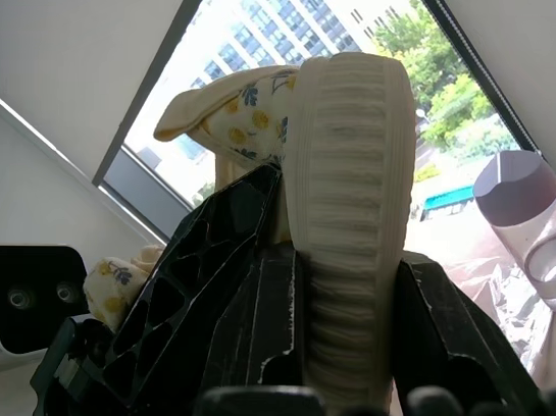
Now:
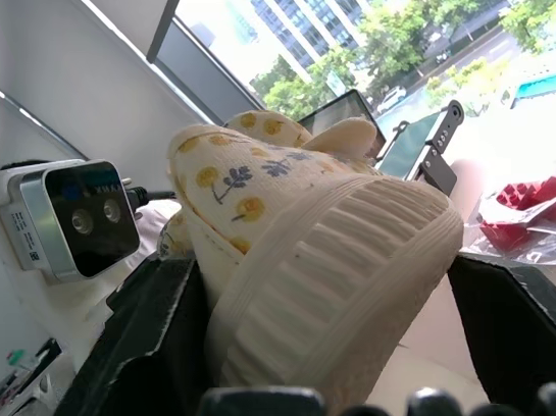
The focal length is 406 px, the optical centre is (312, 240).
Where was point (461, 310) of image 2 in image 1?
on the gripper
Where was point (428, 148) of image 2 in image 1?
hidden
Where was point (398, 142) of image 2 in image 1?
hidden
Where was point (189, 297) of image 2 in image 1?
on the gripper
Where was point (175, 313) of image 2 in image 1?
on the gripper
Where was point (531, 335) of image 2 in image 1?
on the gripper
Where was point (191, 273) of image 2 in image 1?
on the gripper
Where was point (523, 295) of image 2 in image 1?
on the gripper
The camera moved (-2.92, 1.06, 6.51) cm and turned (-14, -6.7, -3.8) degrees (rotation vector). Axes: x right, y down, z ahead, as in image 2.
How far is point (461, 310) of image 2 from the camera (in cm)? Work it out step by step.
Match in image 1: it moves with the camera, so can't triangulate
Estimated depth ≈ 9.3 cm
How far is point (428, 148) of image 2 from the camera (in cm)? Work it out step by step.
Match in image 1: hidden, so can't triangulate
Estimated depth ≈ 57.3 cm
